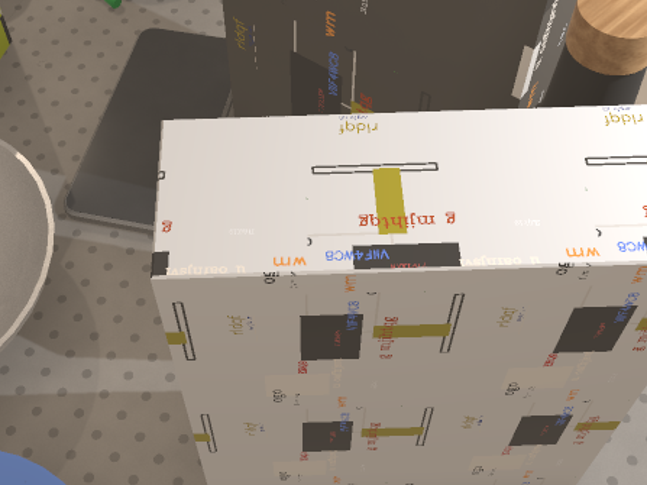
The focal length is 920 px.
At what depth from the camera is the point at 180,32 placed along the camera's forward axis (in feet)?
2.012

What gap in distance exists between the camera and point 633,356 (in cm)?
31.8

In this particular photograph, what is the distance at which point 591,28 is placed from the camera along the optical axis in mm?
303

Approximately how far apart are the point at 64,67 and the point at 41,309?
186 millimetres

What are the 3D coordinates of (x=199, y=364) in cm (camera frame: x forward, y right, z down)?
(30.9, -4.2, 4.1)

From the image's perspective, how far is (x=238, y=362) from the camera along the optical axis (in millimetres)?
309

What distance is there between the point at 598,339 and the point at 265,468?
0.159 metres

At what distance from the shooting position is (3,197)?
52.1cm

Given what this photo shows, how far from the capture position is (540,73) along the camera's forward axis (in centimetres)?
40.9

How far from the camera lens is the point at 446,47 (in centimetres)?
40.7

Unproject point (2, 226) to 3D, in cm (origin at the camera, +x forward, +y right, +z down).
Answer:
(52.0, -18.4, -0.9)

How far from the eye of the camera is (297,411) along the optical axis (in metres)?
0.346
